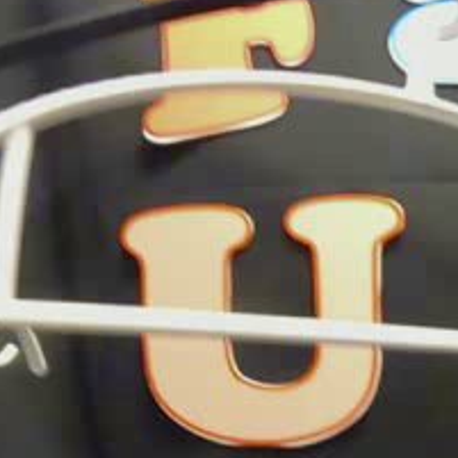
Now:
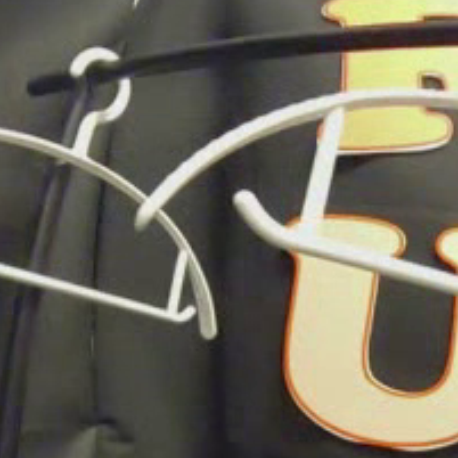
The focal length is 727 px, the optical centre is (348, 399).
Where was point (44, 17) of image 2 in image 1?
out of view
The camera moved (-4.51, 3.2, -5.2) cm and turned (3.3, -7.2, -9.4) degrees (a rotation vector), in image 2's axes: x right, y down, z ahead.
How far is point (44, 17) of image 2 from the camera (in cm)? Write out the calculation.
In image 1: out of view, so can't triangulate
Depth ~ 72.9 cm
